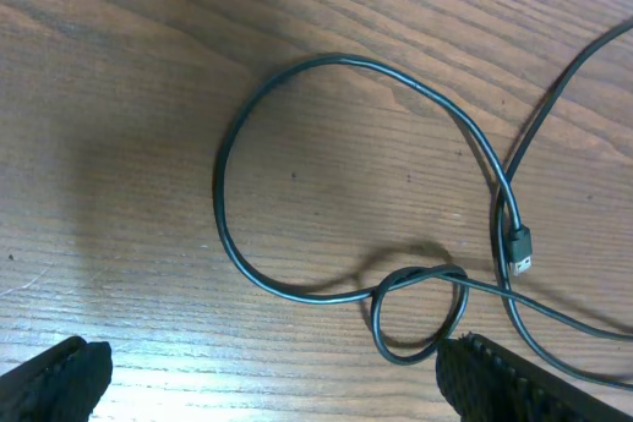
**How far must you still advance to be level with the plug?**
approximately 129 millimetres

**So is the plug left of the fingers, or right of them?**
right

